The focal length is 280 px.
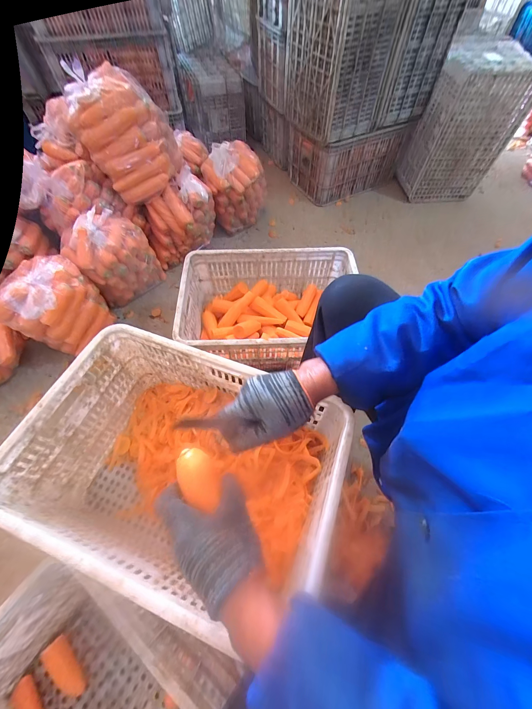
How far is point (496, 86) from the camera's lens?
1.066m

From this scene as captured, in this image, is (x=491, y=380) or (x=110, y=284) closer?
(x=491, y=380)

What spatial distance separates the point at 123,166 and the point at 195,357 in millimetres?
837

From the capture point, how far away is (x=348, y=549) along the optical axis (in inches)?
25.87

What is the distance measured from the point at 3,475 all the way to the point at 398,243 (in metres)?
1.682

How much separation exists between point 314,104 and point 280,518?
66.40 inches

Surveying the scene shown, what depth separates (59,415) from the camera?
604 mm

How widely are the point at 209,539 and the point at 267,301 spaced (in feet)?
2.431

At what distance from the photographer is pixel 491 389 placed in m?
0.203

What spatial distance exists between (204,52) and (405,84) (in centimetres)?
157.0

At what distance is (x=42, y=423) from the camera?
563mm

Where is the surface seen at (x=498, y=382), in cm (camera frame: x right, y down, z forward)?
(16.7, 2.0, 19.9)

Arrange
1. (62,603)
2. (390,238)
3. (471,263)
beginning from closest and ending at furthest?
(471,263) → (62,603) → (390,238)

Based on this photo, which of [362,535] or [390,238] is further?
[390,238]

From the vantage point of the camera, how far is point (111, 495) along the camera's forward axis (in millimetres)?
741

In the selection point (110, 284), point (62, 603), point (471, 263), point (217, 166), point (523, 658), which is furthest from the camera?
point (217, 166)

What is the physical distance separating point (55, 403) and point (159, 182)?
88.8cm

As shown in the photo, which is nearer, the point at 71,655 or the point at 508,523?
the point at 508,523

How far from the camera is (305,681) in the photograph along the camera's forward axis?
221 millimetres

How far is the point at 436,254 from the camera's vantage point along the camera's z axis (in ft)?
4.687

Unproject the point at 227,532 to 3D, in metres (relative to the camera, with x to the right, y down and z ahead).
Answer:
(-0.040, 0.185, 0.287)

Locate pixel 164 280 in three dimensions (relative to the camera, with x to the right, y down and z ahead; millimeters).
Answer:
(-438, -319, 1198)

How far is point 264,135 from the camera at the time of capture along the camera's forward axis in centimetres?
192.5
